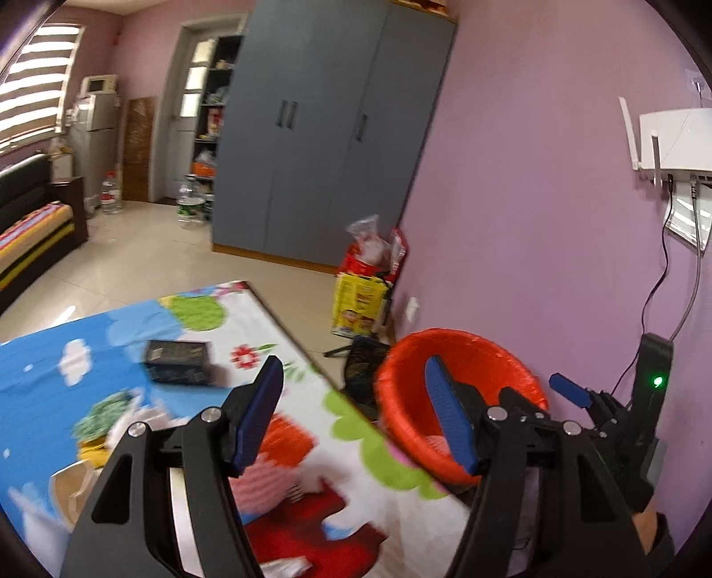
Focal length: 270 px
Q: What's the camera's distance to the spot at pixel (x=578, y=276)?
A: 34.7 cm
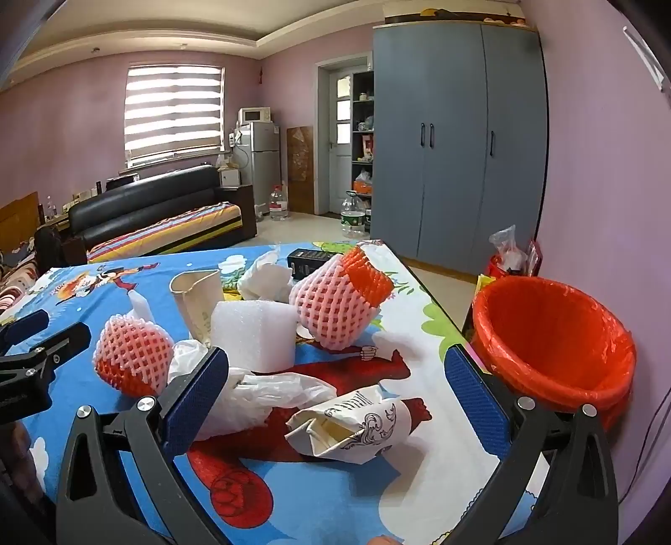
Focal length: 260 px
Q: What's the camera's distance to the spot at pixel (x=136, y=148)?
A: 207.1 cm
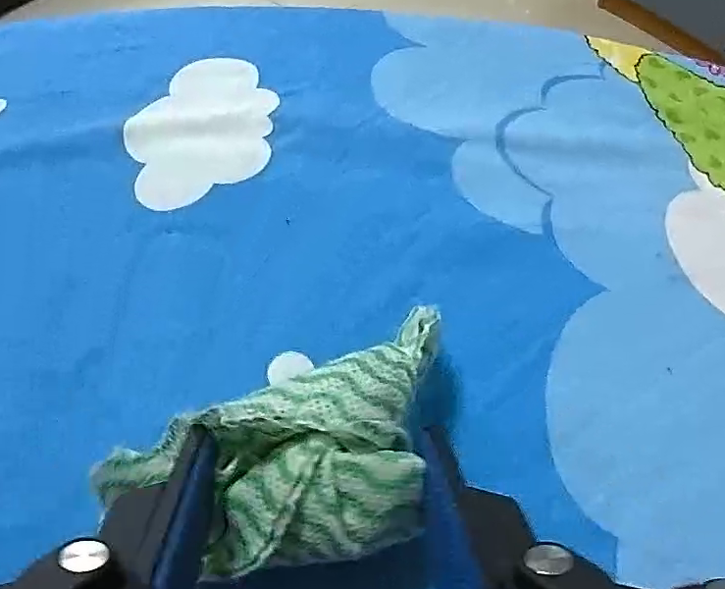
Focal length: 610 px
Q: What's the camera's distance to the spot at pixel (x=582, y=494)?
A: 13.8 cm
